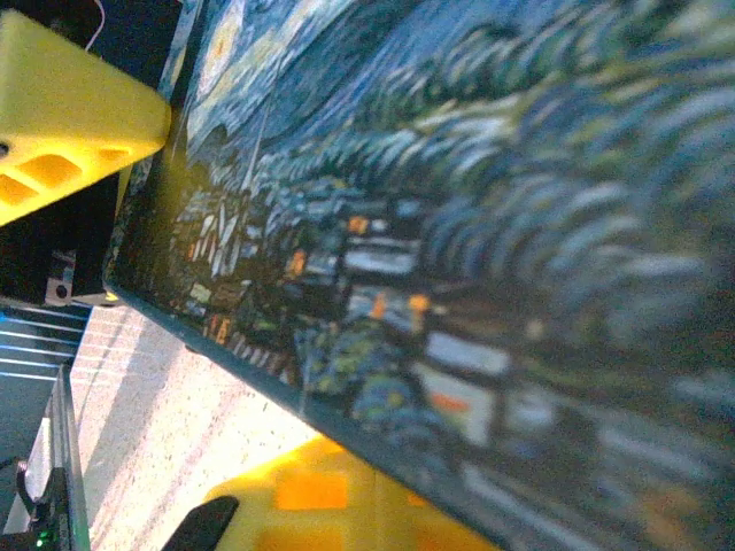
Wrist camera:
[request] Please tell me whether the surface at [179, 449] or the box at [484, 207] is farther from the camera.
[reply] The surface at [179, 449]
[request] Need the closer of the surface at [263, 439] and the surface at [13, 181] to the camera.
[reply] The surface at [13, 181]
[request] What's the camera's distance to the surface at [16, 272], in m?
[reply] Around 0.157 m
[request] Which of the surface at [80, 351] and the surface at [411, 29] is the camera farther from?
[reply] The surface at [80, 351]
